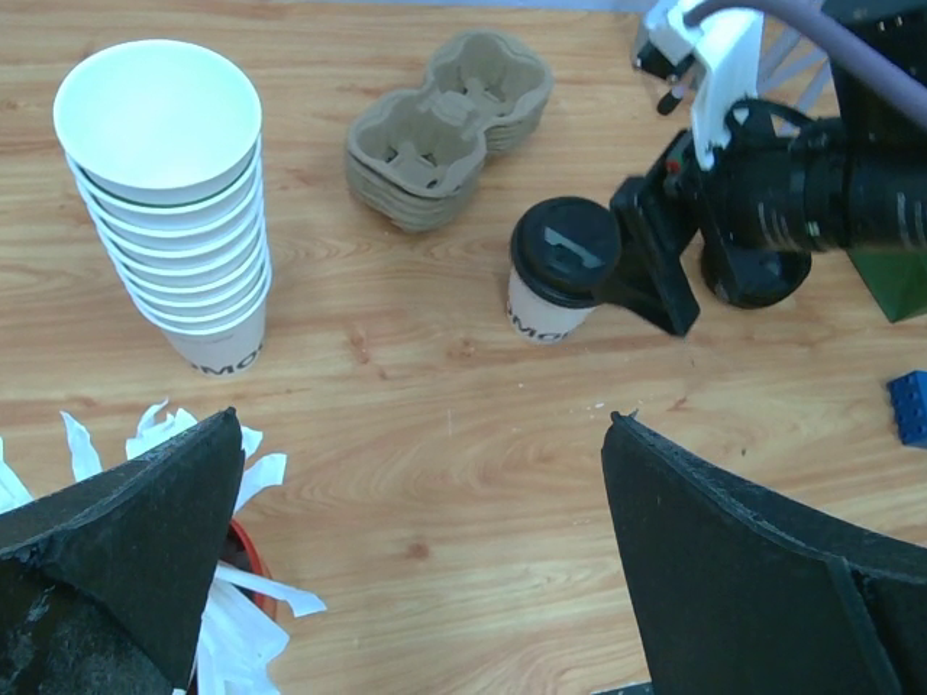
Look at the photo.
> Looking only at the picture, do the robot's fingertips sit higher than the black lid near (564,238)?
No.
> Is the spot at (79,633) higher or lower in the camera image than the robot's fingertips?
Lower.
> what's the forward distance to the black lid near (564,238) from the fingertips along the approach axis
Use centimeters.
26.4 cm.
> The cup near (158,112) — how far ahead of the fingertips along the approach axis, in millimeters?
214 mm.
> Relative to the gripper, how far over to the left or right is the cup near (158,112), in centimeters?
Left: 13.7 cm.
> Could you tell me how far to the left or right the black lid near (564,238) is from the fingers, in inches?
Right: 3.8 in.
